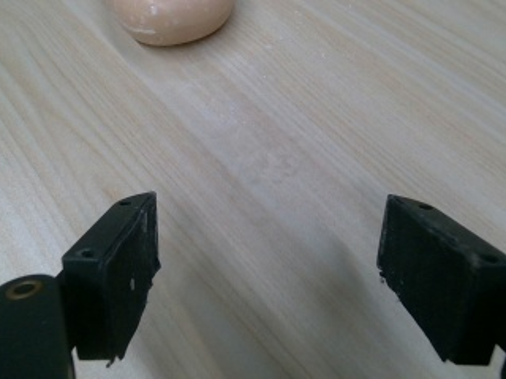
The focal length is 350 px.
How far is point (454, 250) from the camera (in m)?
0.066
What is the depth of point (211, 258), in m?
0.119
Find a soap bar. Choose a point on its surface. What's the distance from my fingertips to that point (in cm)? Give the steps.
Where the fingertips would meet: pixel (262, 209), depth ≈ 11.2 cm
Soap bar: pixel (171, 19), depth ≈ 13.4 cm
Forward = object depth - fingertip depth = 13.4 - 11.2 = 2.2 cm
Right of the fingertips ≈ -3.4 cm
Down from the fingertips ≈ -7.3 cm
Total distance = √(forward² + right² + down²) = √(2.2² + (-3.4)² + (-7.3)²) = 8.3 cm
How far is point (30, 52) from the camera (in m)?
0.153
